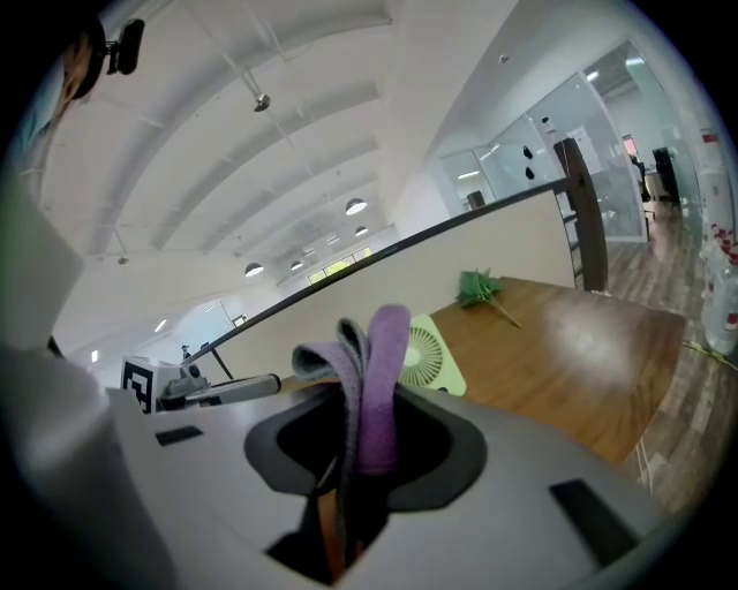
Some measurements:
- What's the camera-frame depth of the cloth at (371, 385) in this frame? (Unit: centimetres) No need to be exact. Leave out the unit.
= 9
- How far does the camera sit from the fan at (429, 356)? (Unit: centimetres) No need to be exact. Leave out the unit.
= 29
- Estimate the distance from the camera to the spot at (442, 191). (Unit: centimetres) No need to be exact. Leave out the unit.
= 297
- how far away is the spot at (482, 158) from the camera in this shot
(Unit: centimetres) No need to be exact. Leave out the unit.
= 282
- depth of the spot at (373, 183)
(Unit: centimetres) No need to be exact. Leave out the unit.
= 460
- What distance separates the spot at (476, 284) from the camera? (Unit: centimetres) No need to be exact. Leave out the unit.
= 48
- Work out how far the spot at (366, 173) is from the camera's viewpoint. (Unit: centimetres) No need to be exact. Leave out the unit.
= 404
